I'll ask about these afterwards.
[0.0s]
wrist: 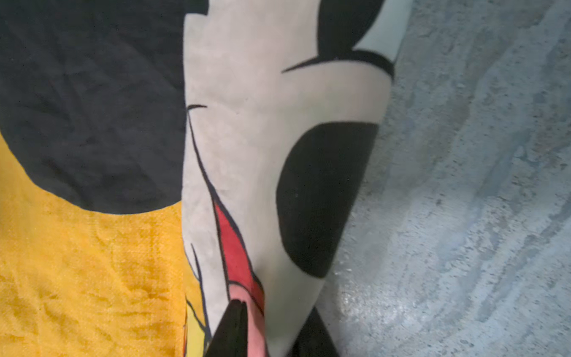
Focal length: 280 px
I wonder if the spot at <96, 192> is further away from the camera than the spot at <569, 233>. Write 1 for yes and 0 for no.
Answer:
1
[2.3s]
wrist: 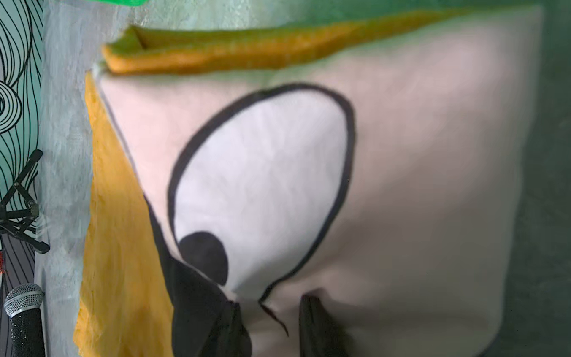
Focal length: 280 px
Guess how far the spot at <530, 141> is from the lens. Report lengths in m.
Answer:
0.068
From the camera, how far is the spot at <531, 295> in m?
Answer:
0.071
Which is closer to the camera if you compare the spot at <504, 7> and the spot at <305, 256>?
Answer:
spot at <504, 7>
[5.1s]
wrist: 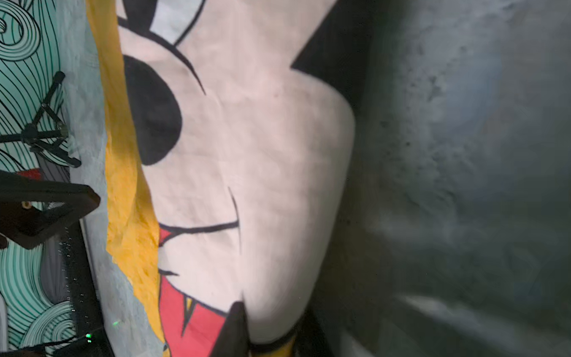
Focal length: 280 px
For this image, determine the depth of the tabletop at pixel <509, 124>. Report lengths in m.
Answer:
0.059
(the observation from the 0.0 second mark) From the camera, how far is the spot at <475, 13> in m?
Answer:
0.122
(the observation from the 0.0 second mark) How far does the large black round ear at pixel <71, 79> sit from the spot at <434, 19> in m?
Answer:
0.184
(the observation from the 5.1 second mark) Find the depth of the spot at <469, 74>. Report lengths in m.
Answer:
0.061
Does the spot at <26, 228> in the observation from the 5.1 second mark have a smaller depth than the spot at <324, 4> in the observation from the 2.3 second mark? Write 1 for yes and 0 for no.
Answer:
0
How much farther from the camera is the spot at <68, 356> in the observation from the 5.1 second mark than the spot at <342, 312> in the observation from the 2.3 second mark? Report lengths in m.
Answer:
0.347
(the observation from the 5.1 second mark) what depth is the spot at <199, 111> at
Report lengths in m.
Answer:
0.087
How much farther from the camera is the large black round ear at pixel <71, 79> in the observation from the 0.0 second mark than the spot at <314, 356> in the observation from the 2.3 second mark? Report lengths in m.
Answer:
0.067
